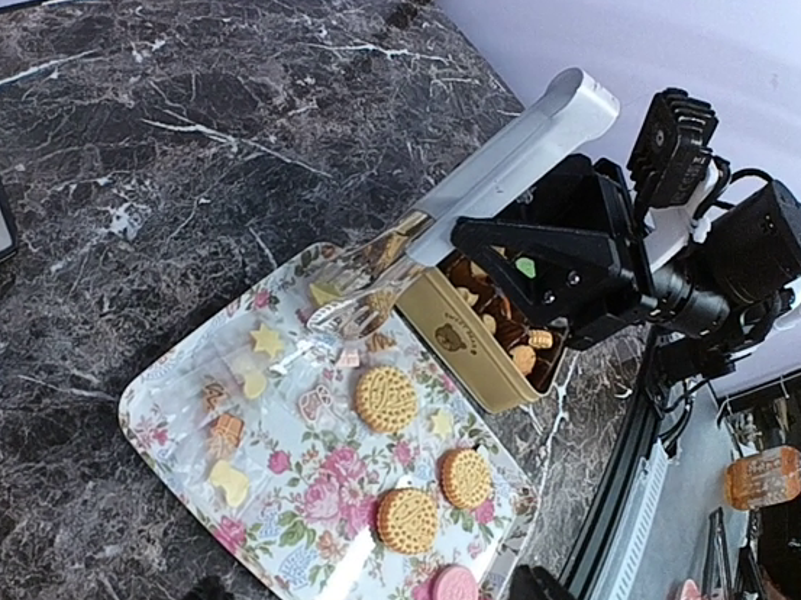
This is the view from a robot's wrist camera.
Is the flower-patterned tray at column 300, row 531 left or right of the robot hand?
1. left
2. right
1. left
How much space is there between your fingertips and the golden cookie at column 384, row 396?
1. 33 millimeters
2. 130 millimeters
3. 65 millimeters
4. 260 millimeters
4. 260 millimeters
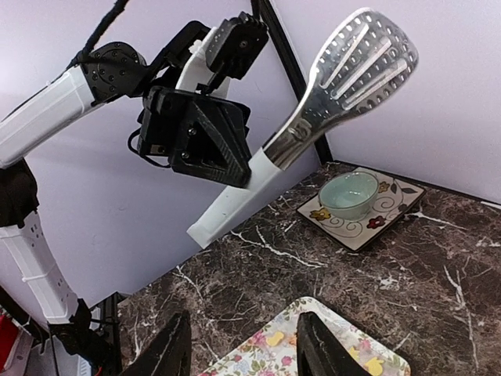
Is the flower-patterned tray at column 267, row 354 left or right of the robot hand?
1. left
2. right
2. right
